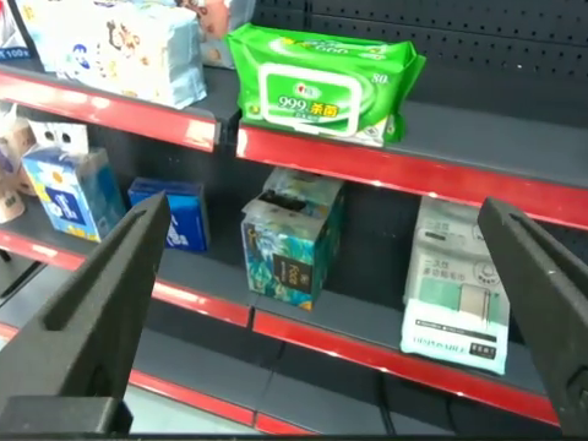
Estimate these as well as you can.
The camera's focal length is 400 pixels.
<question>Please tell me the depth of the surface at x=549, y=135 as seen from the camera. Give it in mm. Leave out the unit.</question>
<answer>501</answer>
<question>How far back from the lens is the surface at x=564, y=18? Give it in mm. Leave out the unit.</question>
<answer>579</answer>
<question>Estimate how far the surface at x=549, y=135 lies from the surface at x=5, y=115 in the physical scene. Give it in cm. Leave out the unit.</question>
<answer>95.0</answer>
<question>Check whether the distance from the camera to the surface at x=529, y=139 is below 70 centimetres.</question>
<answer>Yes</answer>
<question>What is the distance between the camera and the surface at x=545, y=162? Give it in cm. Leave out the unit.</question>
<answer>45.2</answer>
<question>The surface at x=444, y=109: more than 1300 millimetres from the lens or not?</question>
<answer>No</answer>
